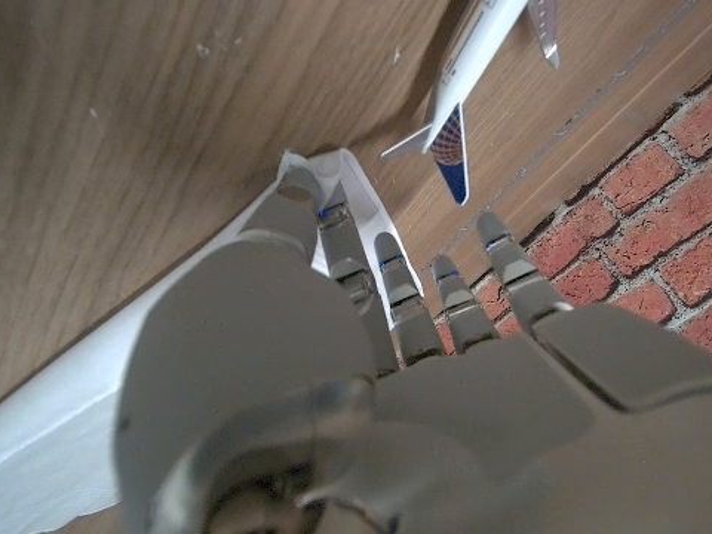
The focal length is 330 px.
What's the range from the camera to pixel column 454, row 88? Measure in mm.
Approximately 133 mm.

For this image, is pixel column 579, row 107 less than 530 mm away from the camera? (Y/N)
Y.

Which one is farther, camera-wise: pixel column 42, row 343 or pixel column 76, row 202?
Pixel column 42, row 343.

